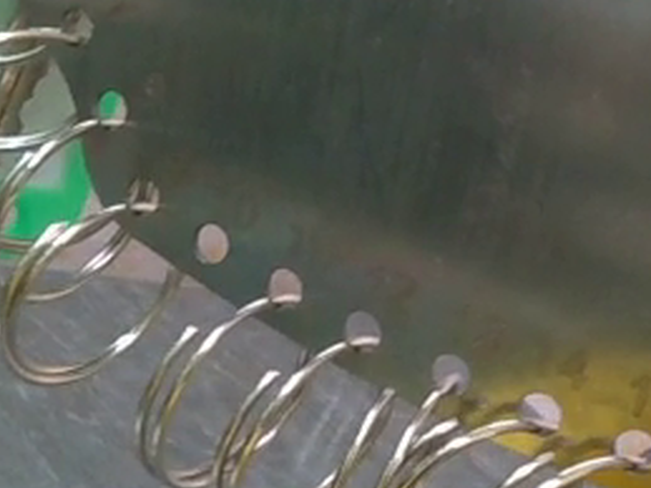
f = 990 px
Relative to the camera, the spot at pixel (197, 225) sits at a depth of 11.1 cm.
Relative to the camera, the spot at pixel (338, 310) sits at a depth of 10.4 cm.
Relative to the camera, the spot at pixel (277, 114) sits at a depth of 10.4 cm.
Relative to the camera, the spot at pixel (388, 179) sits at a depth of 9.9 cm.
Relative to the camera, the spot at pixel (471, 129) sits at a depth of 9.5 cm.
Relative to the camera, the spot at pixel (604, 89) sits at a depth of 8.8 cm.
